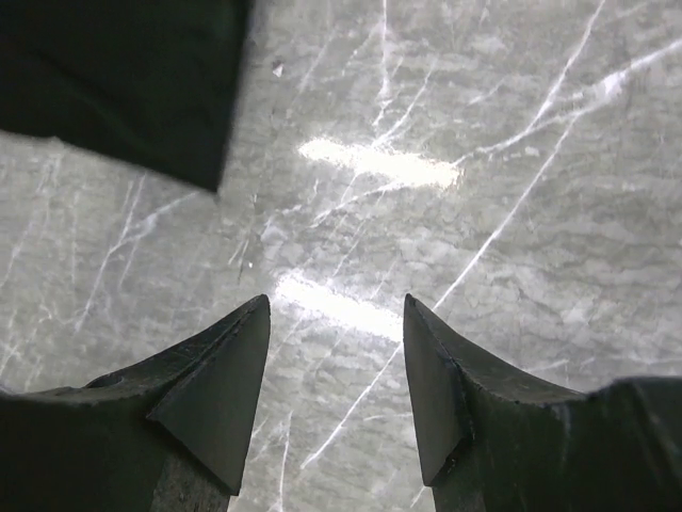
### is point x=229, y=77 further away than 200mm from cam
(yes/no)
Yes.

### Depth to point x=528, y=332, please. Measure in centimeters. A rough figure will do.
27

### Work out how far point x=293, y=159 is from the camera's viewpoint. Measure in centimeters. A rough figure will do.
33

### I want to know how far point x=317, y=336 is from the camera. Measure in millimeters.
333

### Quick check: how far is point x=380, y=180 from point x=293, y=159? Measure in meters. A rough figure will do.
0.08

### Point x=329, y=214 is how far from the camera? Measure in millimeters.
322

